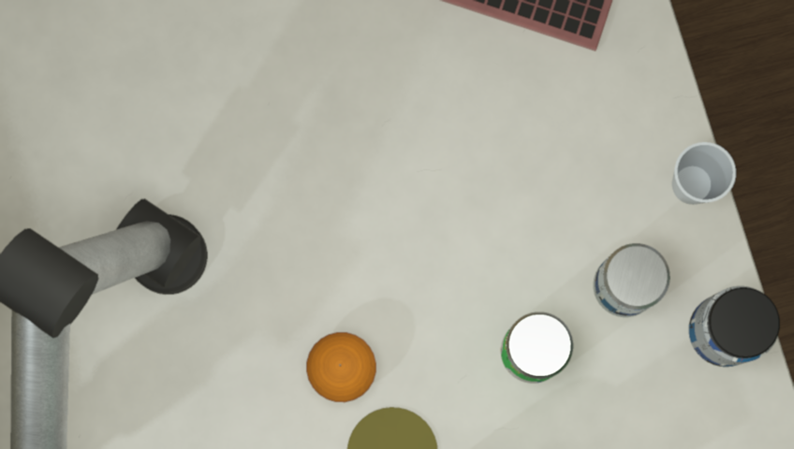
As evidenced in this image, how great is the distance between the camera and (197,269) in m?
2.031

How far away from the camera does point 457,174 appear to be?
2081 millimetres

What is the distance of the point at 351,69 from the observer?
6.882 feet

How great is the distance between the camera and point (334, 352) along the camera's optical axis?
1982mm

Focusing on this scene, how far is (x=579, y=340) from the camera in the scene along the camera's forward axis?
205.5 centimetres

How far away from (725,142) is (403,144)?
1.099 meters

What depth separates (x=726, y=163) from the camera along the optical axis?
200.8 cm

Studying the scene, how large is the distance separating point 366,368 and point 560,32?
1.507 feet

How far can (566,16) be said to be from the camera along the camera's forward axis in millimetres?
2092

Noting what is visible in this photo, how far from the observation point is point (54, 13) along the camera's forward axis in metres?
2.107

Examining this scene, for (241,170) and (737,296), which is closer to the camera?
(737,296)

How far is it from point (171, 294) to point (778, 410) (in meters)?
0.711

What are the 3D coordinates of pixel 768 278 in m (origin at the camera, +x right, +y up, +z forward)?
(0.627, -0.091, 3.003)

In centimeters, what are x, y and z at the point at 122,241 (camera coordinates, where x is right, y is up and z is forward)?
(-27.3, -1.7, 176.9)

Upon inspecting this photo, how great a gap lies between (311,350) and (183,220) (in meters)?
0.212

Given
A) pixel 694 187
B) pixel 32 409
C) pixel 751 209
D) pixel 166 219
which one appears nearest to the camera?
pixel 32 409

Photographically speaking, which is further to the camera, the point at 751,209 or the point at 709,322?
the point at 751,209
